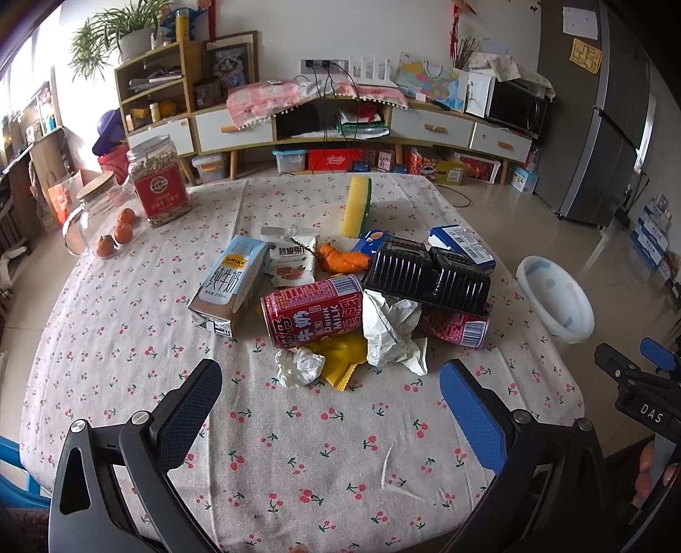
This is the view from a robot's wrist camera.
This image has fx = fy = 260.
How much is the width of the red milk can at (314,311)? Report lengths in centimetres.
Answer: About 4.6 cm across.
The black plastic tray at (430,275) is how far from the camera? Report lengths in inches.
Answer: 7.6 in from the camera.
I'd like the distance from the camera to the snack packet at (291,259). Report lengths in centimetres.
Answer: The snack packet at (291,259) sits about 31.2 cm away.
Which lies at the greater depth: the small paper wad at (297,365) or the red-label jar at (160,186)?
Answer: the red-label jar
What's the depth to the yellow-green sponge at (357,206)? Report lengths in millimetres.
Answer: Close to 321 mm.
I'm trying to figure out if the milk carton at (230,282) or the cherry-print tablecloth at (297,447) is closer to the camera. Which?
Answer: That's the cherry-print tablecloth.
